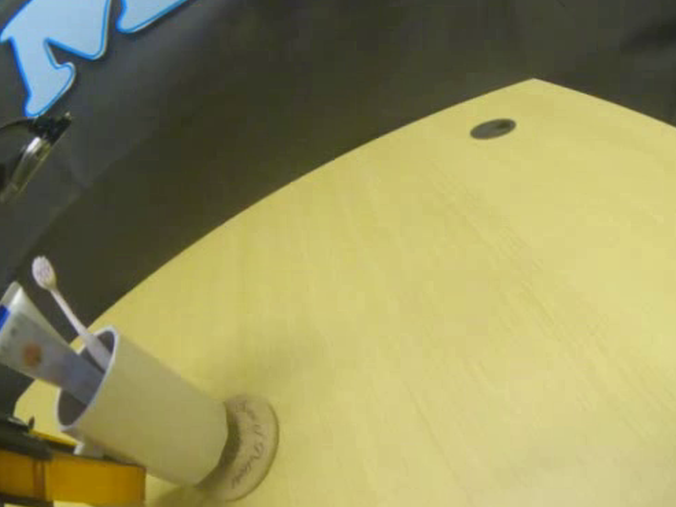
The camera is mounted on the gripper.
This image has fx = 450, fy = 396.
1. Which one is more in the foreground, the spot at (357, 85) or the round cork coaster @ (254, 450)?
Closer: the round cork coaster @ (254, 450)
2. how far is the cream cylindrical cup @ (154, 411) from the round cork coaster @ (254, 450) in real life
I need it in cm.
They're about 8.7 cm apart.
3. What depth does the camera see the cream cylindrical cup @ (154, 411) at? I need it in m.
That's 0.238 m.
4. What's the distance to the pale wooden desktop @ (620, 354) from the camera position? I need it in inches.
Maybe 8.0 in.
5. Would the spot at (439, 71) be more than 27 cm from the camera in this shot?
yes
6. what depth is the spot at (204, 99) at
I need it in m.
The camera is 0.580 m from the spot at (204, 99).
